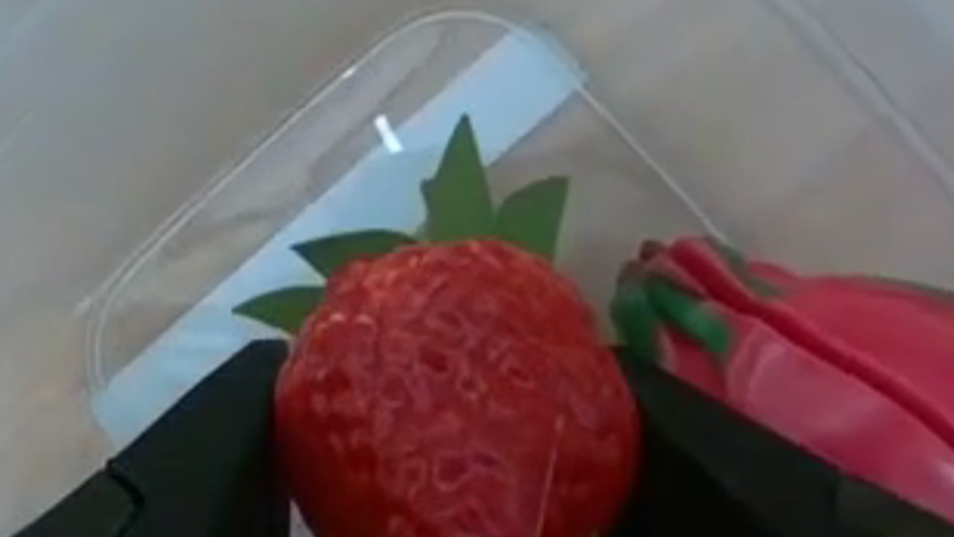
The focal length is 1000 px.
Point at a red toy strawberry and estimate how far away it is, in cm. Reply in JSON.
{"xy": [455, 412], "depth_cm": 7.9}
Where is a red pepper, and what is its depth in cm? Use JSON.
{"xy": [866, 365], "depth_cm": 10.0}
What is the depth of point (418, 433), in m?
0.078
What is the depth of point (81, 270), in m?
0.140
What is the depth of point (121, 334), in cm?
14.0
